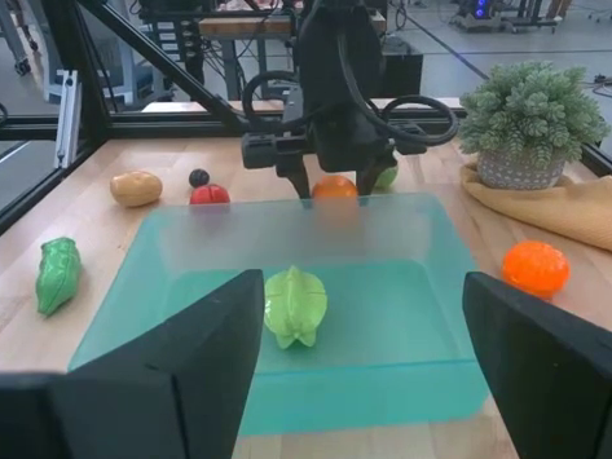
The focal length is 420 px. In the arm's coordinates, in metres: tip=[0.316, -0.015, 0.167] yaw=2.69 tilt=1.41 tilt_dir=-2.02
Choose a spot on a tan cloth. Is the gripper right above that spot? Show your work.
Tan cloth: at (584, 213)
Where the gripper would land: below the picture
Gap right in the picture ~ 0.253 m
Gap up in the picture ~ 0.292 m
Picture right, in the arm's axes = (cos(yaw), sin(yaw)) = (cos(2.69), sin(2.69)) = (-0.900, 0.436)
Picture up, in the arm's axes = (-sin(yaw), cos(yaw)) = (-0.436, -0.900)
Move = gap right * picture right + gap up * picture up = 0.253 * (-0.900, 0.436) + 0.292 * (-0.436, -0.900) = (-0.355, -0.152) m
Target = tip + move = (0.316, -0.015) + (-0.355, -0.152) = (-0.039, -0.167) m
Length of the move = sqrt((-0.355)**2 + (-0.152)**2) = 0.386 m
Lined up (within 0.02 m)? 0.386 >= 0.02, so no
